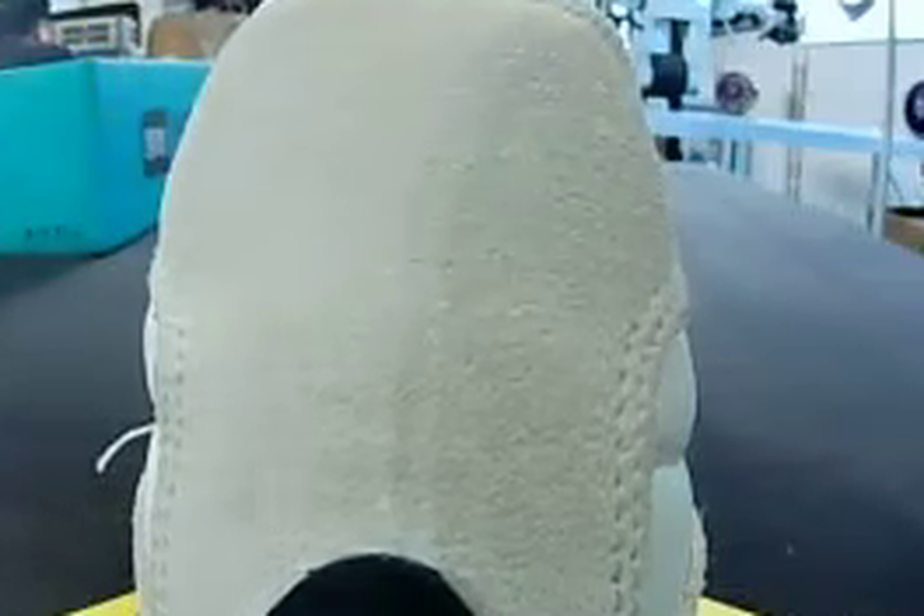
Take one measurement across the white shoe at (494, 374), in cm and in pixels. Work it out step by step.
True size ≈ 5.8 cm
Edge pixels: (148, 353), (689, 386)
Size in the image = √((689 - 148)² + (386 - 353)²) = 542 px
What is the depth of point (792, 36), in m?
2.650
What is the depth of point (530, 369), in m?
0.070
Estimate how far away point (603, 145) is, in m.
0.073
